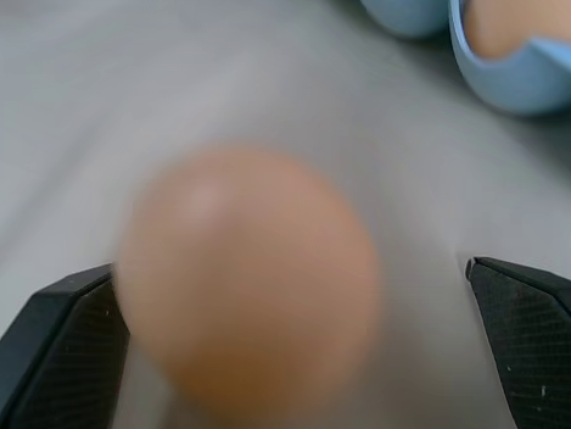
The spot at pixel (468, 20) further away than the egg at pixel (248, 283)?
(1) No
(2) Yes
2
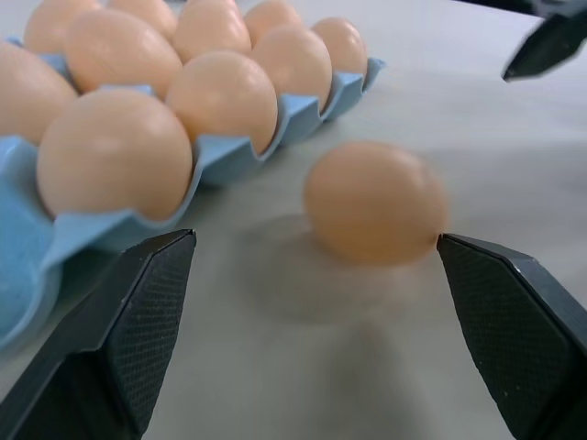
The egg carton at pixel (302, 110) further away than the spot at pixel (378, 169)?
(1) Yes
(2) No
1
